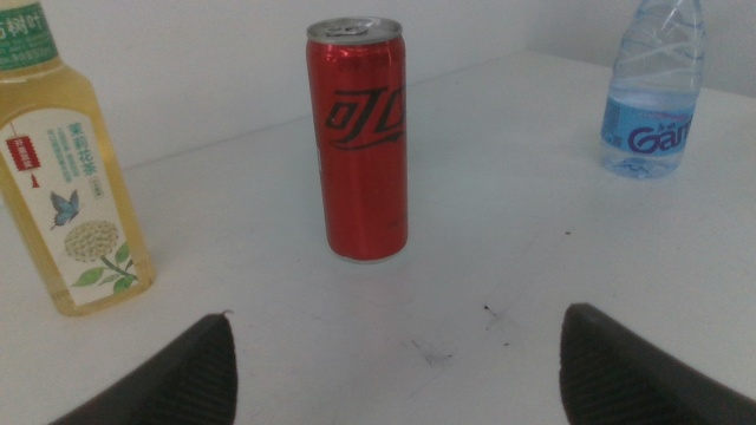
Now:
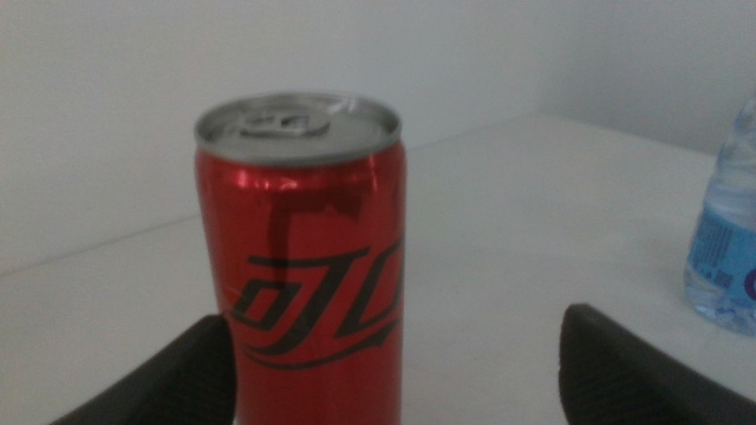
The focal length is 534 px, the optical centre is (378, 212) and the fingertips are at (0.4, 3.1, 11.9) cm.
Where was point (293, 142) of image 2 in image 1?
[351, 37]
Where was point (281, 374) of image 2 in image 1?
[348, 153]
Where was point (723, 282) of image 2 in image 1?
[617, 143]
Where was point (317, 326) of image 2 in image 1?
[365, 126]
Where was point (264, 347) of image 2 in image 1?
[340, 139]
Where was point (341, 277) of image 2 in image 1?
[375, 101]
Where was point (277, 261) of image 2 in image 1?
[346, 92]
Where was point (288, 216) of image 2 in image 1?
[351, 69]
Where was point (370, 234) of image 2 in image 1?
[388, 80]
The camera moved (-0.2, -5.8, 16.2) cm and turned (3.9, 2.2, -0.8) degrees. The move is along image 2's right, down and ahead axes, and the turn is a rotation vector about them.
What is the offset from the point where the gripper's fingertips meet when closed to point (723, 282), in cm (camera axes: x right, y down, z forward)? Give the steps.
In image 1: (617, 143)
Lens distortion: small
Corrected for the turn = (617, 143) rotated by (-3.9, -2.2, 0.8) degrees = (592, 184)
Parallax in x = 592 - 723 = -131 px
Pixels from centre = 592 - 378 = 214 px
Depth = (focal length * move right - pixels from centre * move ahead) / parallax = (534 * (-0.2) - 214 * 16.2) / (-131) = (-106.8 - 3466.8) / (-131) = -3573.6 / (-131) = 27.3 cm
Right of the camera = (x - centre x) * depth / focal length = (723 - 378) * 27.3 / 534 = 17.6 cm
Down from the camera = (y - centre y) * depth / focal length = (282 - 212) * 27.3 / 534 = 3.6 cm
From the fingertips = (right, down, depth) - fingertips = (17.6, 3.6, 27.3) - (0.4, 3.1, 11.9) = (17.2, 0.5, 15.4) cm
Between the fingers? no
